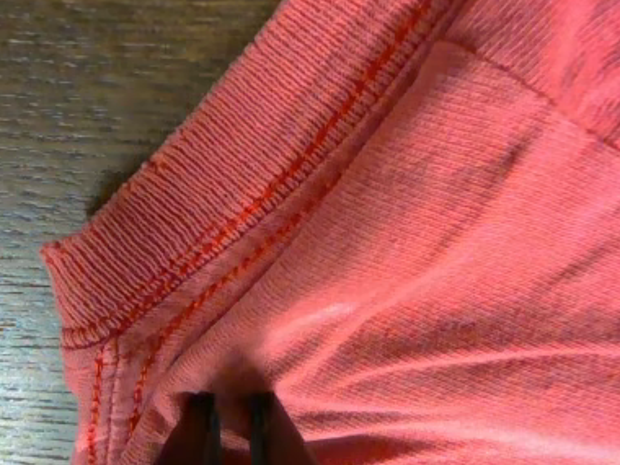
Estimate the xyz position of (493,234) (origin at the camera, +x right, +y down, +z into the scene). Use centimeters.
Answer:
(2.8, 0.0, 8.5)

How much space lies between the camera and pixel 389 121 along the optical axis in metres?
0.079

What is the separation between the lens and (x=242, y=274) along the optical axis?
0.087m

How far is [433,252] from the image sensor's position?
0.085 metres

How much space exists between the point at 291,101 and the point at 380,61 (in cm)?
1.4

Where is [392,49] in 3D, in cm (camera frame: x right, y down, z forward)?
(1.1, -2.5, 7.6)

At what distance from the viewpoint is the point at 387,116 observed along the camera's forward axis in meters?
0.080

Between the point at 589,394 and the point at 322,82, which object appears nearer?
the point at 322,82

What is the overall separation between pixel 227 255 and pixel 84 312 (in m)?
0.028

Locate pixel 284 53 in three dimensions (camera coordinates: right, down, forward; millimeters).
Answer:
(-4, -25, 74)

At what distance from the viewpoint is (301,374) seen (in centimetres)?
9.3

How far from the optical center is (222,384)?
0.093 m

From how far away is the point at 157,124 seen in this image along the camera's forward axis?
0.078 m

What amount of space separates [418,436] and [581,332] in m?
0.033

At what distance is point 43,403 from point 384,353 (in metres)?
0.066

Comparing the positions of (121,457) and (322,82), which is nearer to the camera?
(322,82)

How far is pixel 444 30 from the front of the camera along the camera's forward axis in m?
0.076

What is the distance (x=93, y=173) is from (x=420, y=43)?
0.173 ft

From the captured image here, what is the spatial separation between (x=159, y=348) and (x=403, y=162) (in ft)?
0.170

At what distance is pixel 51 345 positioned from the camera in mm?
93
